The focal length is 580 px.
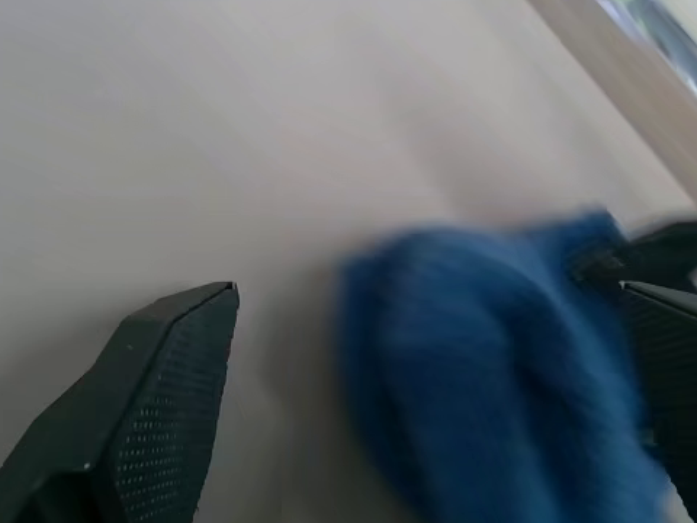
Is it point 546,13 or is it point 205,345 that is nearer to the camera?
point 205,345

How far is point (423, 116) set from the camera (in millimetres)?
194

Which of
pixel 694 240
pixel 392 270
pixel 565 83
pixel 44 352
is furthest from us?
pixel 565 83

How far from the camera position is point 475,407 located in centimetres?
9.8

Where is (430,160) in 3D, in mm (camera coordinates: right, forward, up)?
(26, 182, 32)

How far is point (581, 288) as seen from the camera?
0.173 metres

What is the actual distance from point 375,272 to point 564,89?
24.8 centimetres

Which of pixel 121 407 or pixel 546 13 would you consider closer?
pixel 121 407

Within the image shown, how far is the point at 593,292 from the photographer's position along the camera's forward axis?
0.564ft

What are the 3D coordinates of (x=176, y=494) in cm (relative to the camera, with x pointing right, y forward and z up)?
(-2.2, 7.3, -2.9)

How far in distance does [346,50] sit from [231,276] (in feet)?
0.358

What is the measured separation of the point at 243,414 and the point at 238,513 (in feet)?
0.052

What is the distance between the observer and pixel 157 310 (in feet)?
0.275

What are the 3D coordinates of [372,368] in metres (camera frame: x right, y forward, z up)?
(0.005, 0.112, -0.021)

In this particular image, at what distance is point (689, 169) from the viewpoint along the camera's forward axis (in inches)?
14.86

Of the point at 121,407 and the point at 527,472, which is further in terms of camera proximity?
the point at 527,472

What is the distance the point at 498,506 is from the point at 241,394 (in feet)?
0.153

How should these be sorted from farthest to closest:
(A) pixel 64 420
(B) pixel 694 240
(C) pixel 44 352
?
1. (B) pixel 694 240
2. (C) pixel 44 352
3. (A) pixel 64 420

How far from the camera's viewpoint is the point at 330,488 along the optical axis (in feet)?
0.328

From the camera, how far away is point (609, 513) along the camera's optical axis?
10.1 cm

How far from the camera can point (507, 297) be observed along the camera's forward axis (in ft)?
0.368

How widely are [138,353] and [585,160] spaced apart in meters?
0.248
